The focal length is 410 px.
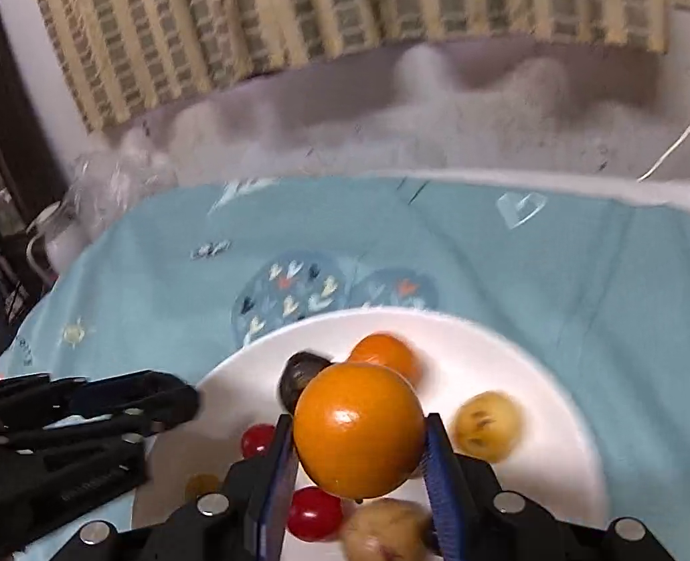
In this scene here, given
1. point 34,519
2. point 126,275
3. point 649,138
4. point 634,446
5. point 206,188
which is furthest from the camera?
point 649,138

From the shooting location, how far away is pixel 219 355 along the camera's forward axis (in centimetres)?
31.4

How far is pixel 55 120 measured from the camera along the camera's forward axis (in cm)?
114.1

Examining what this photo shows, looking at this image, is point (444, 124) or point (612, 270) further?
point (444, 124)

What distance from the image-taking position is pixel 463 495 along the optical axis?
76mm

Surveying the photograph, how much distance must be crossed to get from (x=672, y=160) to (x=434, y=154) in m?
0.559

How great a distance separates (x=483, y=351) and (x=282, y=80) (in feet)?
2.847

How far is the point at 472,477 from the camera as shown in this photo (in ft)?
0.272

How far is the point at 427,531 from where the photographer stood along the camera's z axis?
162 millimetres

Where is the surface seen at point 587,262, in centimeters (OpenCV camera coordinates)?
(19.1, -1.8, 28.6)

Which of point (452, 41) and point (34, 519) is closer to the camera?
point (34, 519)

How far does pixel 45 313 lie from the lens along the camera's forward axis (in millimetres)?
445

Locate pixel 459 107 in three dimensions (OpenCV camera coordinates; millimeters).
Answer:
(242, -381, 817)

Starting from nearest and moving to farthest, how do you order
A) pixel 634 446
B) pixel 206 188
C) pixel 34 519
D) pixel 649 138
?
1. pixel 34 519
2. pixel 634 446
3. pixel 206 188
4. pixel 649 138

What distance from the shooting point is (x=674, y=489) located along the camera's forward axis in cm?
14.4

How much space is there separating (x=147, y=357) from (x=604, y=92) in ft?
2.972

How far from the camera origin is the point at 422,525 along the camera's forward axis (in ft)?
0.540

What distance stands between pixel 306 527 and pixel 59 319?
42.4cm

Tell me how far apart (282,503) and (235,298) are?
28.2 centimetres

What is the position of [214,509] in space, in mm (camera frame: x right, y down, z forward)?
(-27, 45, 71)

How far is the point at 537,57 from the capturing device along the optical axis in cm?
67.6

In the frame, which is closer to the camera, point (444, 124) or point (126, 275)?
point (126, 275)

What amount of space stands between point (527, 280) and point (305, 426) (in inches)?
9.56
